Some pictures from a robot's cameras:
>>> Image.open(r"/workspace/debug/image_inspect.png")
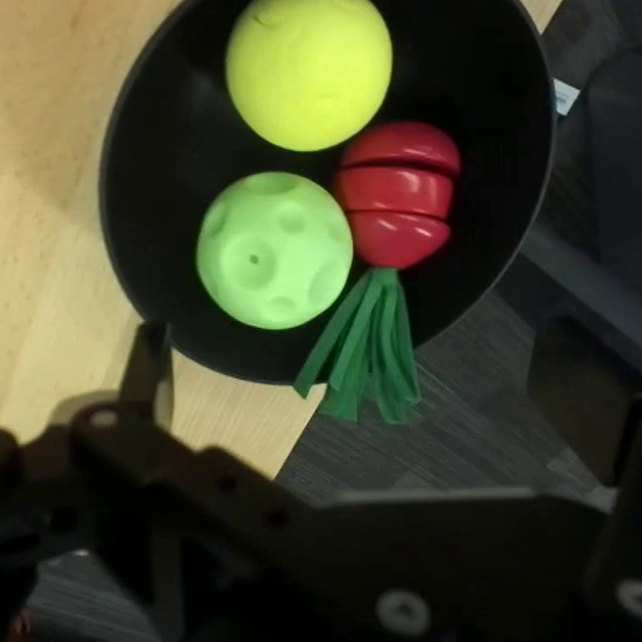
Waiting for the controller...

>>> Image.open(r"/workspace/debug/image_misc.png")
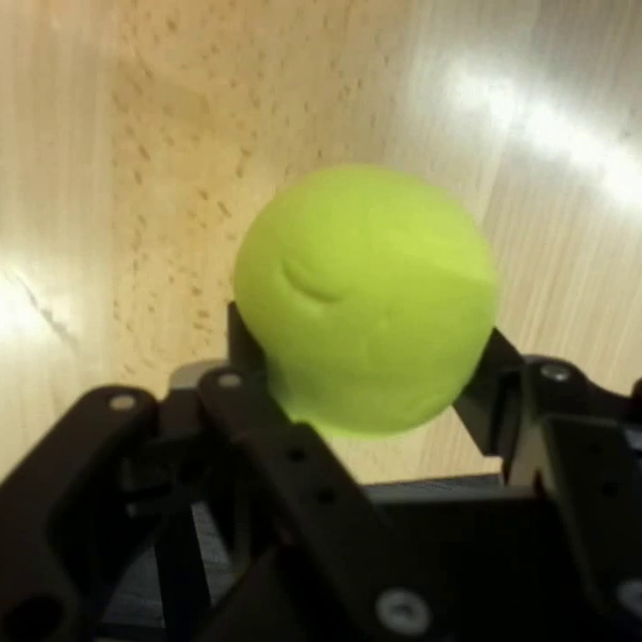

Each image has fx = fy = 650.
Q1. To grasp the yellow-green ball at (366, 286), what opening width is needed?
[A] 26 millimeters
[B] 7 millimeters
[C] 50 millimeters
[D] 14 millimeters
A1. C

